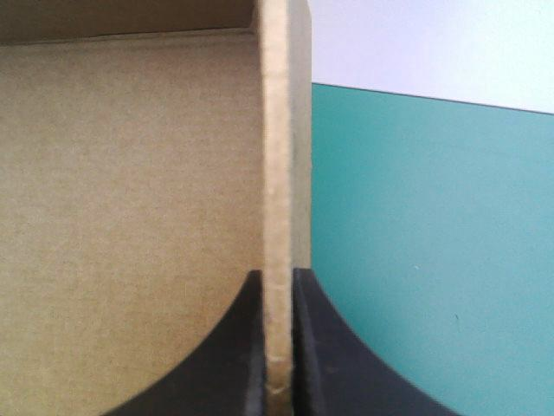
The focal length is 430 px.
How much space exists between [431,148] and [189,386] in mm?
411

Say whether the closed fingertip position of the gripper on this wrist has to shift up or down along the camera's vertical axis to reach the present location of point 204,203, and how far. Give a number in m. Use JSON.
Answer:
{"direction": "up", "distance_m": 0.026}

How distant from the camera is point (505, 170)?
0.405 meters

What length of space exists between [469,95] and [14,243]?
418 mm

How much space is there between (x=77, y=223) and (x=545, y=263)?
0.364m

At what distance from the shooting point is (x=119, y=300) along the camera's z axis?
0.581 feet

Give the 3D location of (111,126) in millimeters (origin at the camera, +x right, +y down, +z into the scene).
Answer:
(-68, -25, 177)

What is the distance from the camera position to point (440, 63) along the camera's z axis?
45.9cm

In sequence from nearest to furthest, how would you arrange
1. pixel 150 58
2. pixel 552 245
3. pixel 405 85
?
1. pixel 150 58
2. pixel 552 245
3. pixel 405 85

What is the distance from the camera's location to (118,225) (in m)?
0.177

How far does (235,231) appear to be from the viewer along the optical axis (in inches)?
6.99

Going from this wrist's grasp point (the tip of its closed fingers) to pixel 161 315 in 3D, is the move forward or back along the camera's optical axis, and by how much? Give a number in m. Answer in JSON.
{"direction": "forward", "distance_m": 0.055}

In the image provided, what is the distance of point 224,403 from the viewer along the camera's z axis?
61 millimetres

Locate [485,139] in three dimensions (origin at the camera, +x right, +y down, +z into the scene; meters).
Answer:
(0.204, -0.047, 0.421)

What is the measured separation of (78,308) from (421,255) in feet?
0.997

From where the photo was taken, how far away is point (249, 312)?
0.306ft

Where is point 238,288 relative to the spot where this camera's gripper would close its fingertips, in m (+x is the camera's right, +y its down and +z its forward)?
(-0.017, 0.009, 0.055)

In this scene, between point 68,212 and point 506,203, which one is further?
point 506,203

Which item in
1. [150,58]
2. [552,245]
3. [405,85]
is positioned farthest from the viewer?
[405,85]

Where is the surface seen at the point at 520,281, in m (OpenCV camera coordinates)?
(0.205, 0.078, 0.363)

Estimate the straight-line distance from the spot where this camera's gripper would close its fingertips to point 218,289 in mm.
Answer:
61

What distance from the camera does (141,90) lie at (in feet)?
0.581

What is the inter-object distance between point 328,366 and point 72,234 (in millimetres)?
141

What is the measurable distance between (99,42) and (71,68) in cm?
1.6

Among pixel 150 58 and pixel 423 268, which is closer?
pixel 150 58

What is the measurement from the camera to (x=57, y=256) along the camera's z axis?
0.588 ft

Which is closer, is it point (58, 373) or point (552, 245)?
point (58, 373)
